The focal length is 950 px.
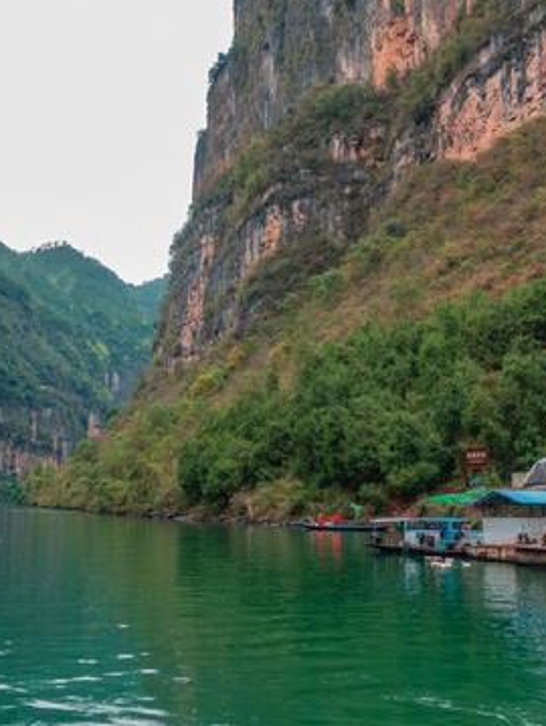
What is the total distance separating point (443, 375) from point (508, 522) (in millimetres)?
24842

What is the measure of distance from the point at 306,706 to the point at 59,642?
1028 centimetres

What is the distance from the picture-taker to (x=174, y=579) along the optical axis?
43.6m

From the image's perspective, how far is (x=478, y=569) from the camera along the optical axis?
49.7m

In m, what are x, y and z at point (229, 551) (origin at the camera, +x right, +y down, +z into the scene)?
(-2.78, 12.03, 60.13)

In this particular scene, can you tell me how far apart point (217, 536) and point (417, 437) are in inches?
692

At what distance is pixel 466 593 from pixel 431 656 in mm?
14891

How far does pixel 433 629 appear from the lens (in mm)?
29484

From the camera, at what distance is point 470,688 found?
20.9 metres

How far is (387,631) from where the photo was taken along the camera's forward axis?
29.1 meters

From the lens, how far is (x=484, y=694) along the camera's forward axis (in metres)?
20.3

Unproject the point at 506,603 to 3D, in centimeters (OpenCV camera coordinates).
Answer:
(873, 904, 3560)

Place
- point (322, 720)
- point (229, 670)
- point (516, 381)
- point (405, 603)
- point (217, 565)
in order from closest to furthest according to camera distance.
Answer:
point (322, 720), point (229, 670), point (405, 603), point (217, 565), point (516, 381)

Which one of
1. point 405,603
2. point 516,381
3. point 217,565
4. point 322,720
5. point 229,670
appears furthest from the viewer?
point 516,381

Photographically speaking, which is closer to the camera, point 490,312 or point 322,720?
point 322,720

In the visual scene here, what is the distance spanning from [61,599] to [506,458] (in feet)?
137

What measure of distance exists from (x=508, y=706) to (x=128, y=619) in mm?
15495

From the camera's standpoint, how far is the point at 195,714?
60.6ft

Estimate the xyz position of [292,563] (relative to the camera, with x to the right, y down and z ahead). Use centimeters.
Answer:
(104, 1098, 5164)

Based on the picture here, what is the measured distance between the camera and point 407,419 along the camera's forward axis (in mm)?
76066

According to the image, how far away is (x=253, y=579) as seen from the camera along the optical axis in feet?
143

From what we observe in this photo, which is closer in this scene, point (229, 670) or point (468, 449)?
point (229, 670)

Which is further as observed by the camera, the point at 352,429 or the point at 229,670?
the point at 352,429
